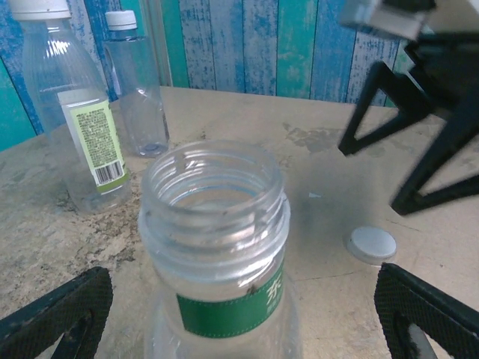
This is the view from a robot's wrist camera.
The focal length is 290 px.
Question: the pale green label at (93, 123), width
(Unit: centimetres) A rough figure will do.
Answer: 3 cm

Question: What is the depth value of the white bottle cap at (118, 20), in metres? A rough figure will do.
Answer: 0.33 m

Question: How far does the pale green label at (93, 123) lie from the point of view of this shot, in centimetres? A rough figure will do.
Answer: 26 cm

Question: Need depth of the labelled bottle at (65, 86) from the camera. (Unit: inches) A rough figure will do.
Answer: 10 in

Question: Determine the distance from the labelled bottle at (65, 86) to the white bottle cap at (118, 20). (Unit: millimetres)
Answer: 131 mm

